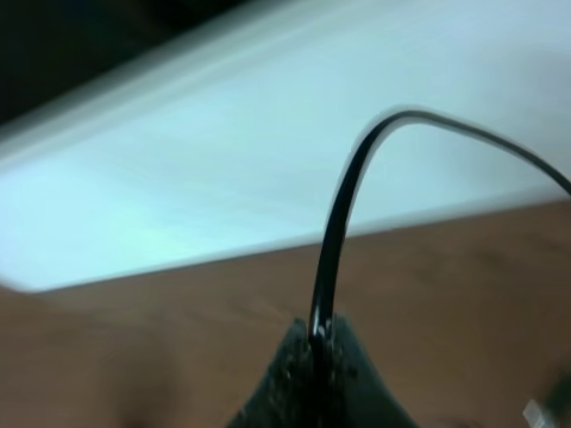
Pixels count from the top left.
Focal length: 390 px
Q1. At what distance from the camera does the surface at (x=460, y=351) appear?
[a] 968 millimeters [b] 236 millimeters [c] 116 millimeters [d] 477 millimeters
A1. d

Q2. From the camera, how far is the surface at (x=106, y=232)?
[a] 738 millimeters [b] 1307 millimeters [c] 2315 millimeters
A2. a

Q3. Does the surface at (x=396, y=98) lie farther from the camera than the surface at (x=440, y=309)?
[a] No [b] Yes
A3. a

